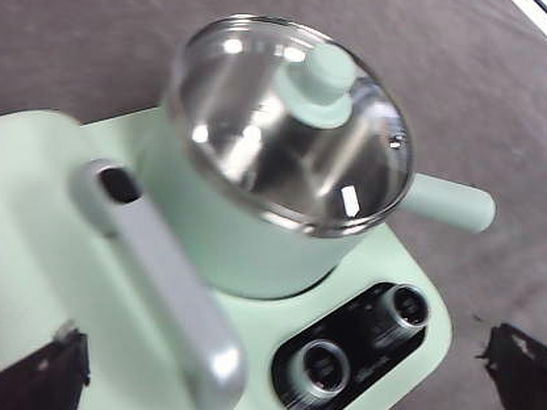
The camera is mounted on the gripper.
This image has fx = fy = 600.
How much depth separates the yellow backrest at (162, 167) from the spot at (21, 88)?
Not visible.

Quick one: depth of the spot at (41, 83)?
47.4cm.

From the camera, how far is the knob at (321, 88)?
32.4cm.

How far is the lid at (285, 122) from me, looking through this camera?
33.1cm.

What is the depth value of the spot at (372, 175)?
35.0cm.

